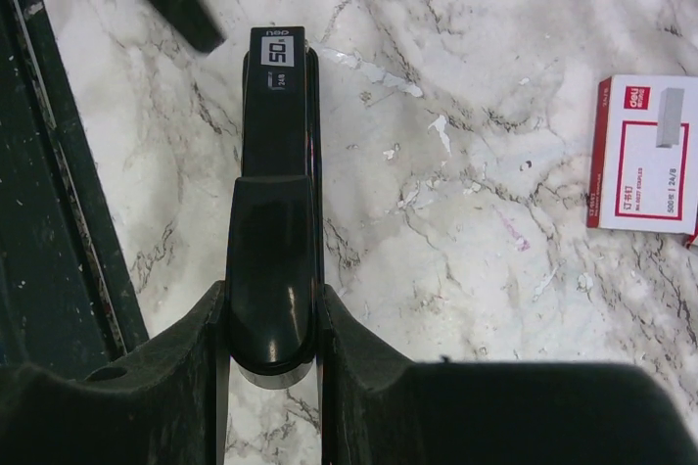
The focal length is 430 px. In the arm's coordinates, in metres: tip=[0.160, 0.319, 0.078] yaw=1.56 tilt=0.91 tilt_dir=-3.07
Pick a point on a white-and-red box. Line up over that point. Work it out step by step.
White-and-red box: pixel (648, 142)
Spot straight below the gripper: (277, 291)
Error right in the picture ≈ 0.157 m
Error up in the picture ≈ 0.061 m
Picture right, in the arm's axes = (cos(yaw), sin(yaw)) = (cos(1.56), sin(1.56)) = (0.011, 1.000)
Picture up, in the arm's axes = (-sin(yaw), cos(yaw)) = (-1.000, 0.011)
Move = error right × picture right + error up × picture up = 0.157 × (0.011, 1.000) + 0.061 × (-1.000, 0.011) = (-0.059, 0.158) m
Target = tip + move = (0.160, 0.319) + (-0.059, 0.158) = (0.101, 0.477) m
Distance to move = √((-0.059)² + 0.158²) = 0.169 m
Lined up to begin with (within 0.02 m)? 0.169 ≥ 0.02, so no
